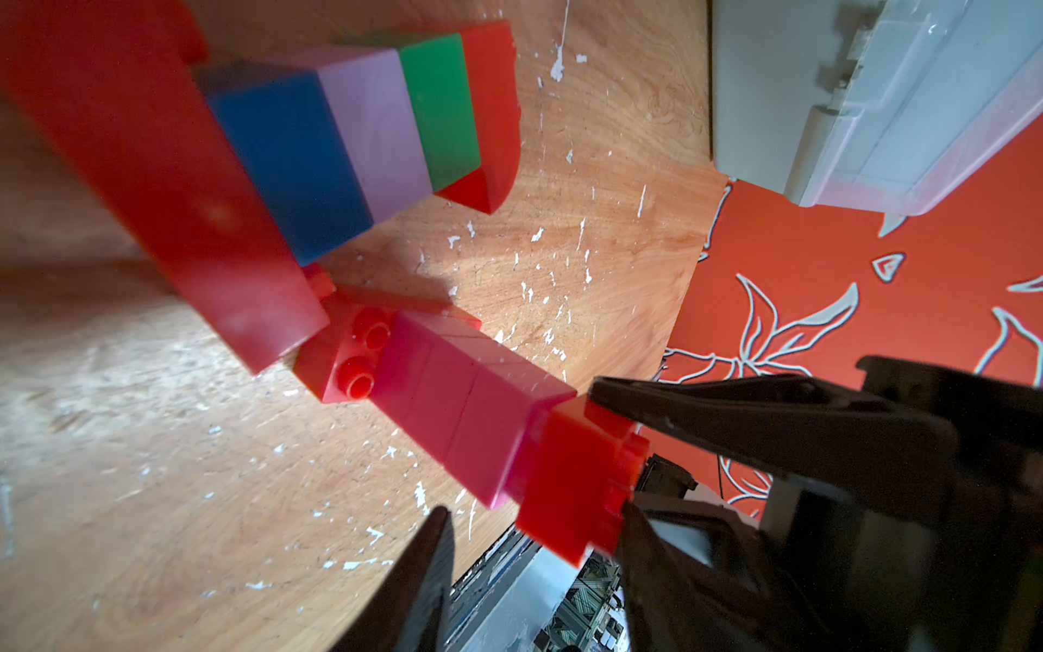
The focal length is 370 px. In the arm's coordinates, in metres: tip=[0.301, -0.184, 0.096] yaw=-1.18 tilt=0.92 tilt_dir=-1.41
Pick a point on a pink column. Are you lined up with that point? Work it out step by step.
Pink column: pixel (463, 406)
Where the gripper would land, going straight down: (527, 522)
Offset right in the image ≈ 0.006 m, ignoring height (the point only appears left of the landing spot because of the viewpoint)
Offset up in the image ≈ 0.017 m
Image right, in the arm's axes = (cos(yaw), sin(yaw)) = (cos(-1.18), sin(-1.18)) = (0.381, -0.925)
Image up, in the arm's axes = (-sin(yaw), cos(yaw)) = (0.925, 0.381)
Move = offset right × image right + offset up × image up = 0.006 × (0.381, -0.925) + 0.017 × (0.925, 0.381) = (0.018, 0.001) m
Target = tip + move = (0.301, -0.184) + (0.018, 0.001) = (0.319, -0.183) m
Length of the move = √(0.018² + 0.001²) = 0.018 m
Lined up (within 0.02 m)? 0.018 < 0.02, so yes
